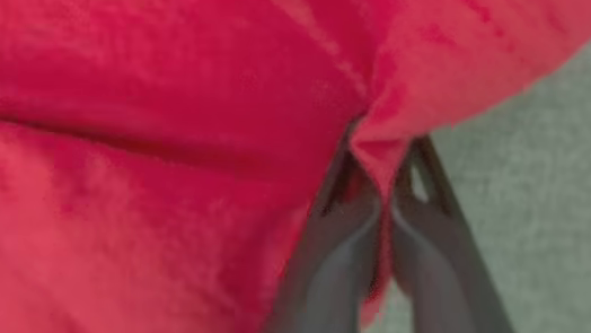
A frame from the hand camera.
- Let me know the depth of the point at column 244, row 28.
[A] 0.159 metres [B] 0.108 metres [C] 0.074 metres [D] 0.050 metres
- B
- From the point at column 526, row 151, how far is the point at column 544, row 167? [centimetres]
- 0.6 centimetres
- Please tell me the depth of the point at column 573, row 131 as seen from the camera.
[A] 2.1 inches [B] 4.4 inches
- B
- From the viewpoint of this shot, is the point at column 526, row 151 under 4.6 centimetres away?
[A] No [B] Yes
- A
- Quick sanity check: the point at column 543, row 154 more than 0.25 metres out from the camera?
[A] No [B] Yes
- A
